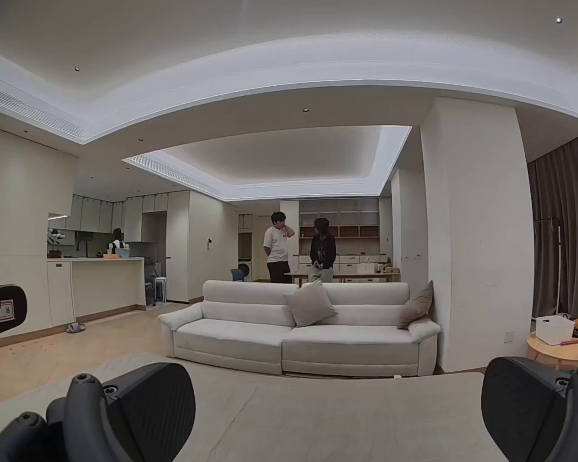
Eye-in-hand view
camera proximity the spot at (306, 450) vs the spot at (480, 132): the spot at (306, 450)
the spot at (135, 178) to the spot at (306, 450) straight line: 4.8 meters
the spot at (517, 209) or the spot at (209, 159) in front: the spot at (517, 209)
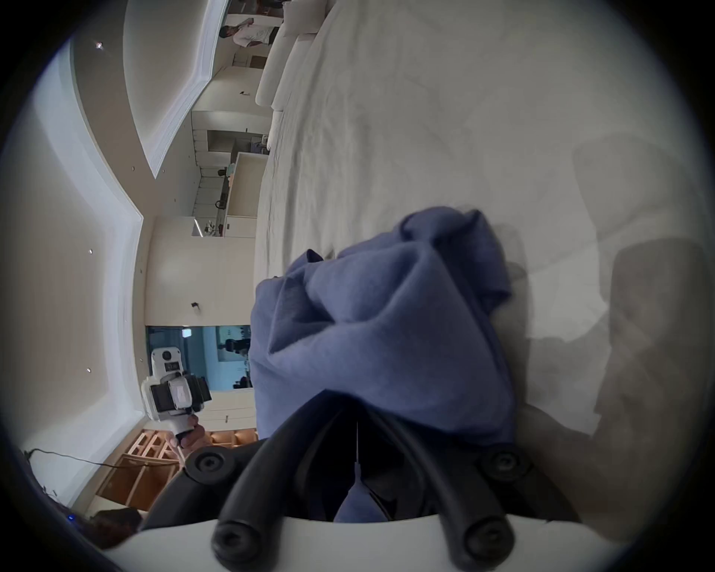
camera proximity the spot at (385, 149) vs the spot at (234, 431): the spot at (385, 149)
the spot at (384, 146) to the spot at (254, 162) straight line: 5.0 meters
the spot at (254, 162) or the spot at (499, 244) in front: the spot at (499, 244)
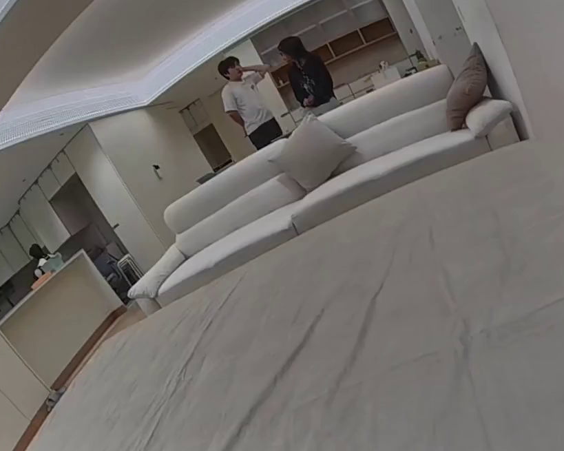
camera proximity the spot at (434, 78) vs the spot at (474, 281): the spot at (474, 281)
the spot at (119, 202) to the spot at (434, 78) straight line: 4.5 meters
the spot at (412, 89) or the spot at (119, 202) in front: the spot at (412, 89)
